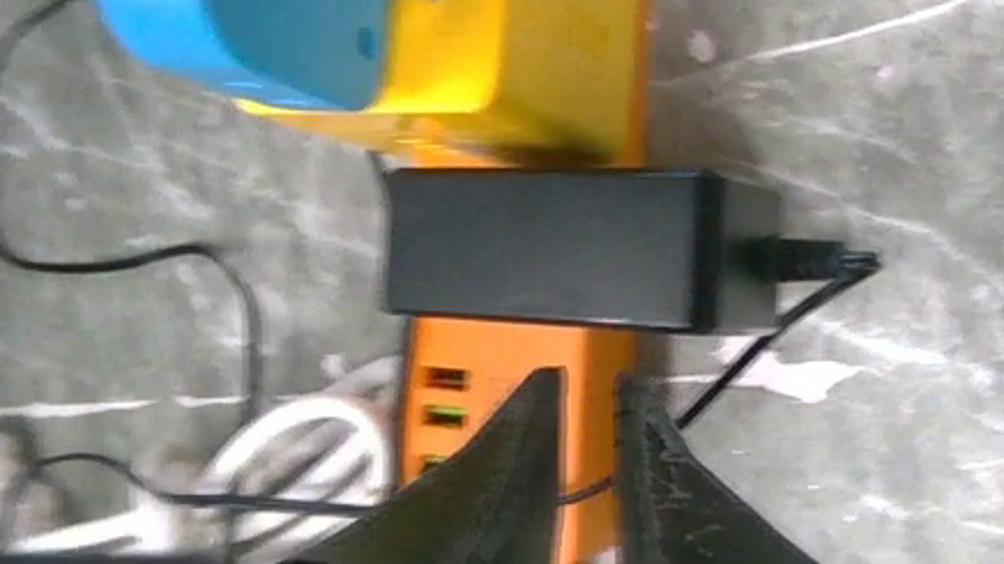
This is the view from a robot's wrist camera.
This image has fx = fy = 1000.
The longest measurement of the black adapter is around 9.4 cm.
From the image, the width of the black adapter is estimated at 2.8 cm.
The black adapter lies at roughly 18.3 cm from the camera.
